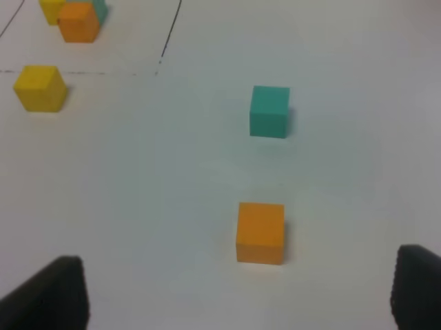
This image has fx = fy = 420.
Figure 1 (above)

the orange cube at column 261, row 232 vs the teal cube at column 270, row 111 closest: the orange cube
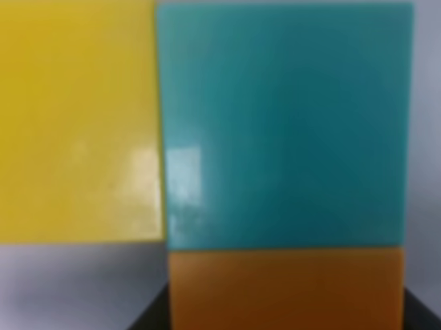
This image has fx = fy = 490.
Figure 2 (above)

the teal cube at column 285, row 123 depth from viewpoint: 88 mm
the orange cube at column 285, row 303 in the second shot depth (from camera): 94 mm
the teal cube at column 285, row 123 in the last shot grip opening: 44 mm
